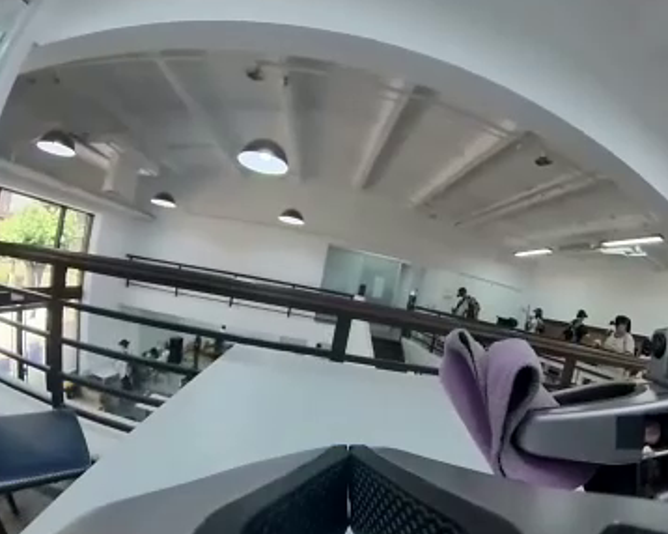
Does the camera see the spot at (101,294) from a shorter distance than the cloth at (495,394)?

No.

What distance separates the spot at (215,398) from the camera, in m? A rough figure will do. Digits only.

0.53

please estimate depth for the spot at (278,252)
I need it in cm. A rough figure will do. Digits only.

665

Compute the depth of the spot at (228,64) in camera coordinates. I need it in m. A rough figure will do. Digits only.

3.31

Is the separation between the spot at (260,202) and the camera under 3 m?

No.

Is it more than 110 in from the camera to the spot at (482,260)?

Yes.

